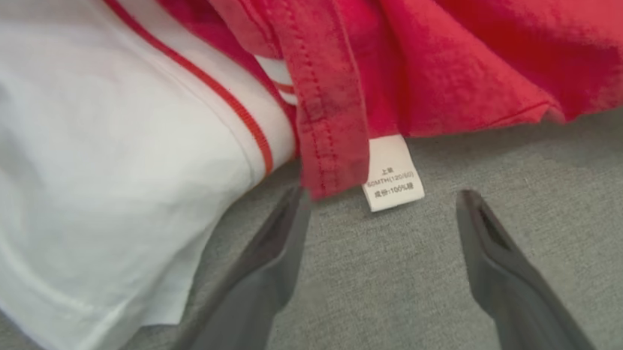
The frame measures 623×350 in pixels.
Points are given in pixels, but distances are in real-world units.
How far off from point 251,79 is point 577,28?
12.2cm

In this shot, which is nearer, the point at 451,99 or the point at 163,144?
the point at 163,144

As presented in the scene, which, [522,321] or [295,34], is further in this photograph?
[295,34]

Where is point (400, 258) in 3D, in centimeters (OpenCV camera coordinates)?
(3.8, 3.6, 15.3)

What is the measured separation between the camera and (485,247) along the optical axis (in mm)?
78

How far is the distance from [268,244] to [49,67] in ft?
0.223

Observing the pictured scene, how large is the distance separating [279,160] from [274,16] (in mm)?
47

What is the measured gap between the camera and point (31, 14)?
96 mm

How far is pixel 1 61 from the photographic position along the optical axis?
3.61 inches

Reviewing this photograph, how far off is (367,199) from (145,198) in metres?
0.087

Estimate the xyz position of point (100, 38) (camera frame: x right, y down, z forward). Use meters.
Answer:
(-0.055, -0.036, 0.107)

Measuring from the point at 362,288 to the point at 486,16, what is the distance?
0.117 m

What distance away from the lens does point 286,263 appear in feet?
0.277

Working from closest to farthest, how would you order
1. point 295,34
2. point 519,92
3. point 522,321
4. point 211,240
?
point 522,321 < point 295,34 < point 519,92 < point 211,240

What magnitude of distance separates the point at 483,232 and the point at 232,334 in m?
0.059

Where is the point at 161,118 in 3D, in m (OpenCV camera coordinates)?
(-0.040, -0.015, 0.106)

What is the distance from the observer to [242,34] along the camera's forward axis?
0.102 m

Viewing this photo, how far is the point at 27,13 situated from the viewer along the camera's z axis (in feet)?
0.314

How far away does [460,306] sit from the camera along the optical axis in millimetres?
152

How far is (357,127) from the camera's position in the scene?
0.390ft

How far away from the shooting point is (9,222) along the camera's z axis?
0.355 feet

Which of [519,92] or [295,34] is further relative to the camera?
[519,92]

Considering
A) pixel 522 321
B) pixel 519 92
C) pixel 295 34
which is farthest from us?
pixel 519 92
